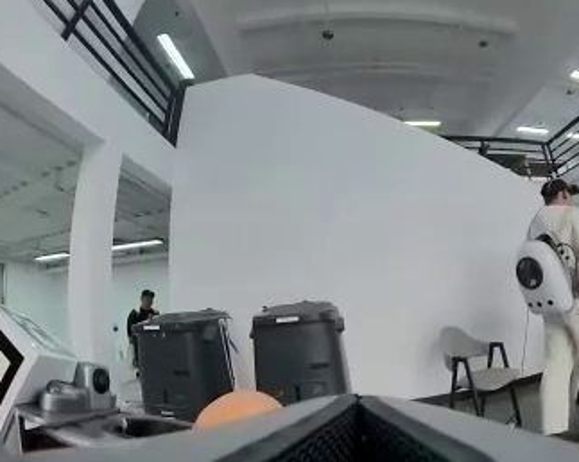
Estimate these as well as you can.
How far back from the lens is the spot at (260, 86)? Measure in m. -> Roughly 2.745 meters.
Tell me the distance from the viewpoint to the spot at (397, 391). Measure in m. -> Roughly 1.905 meters.
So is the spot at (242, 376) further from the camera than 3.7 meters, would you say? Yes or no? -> No.
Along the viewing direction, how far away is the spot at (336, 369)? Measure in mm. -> Roughly 1427 millimeters.
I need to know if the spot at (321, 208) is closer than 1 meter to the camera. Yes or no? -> No.
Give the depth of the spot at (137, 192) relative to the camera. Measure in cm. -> Roughly 314.9 centimeters.
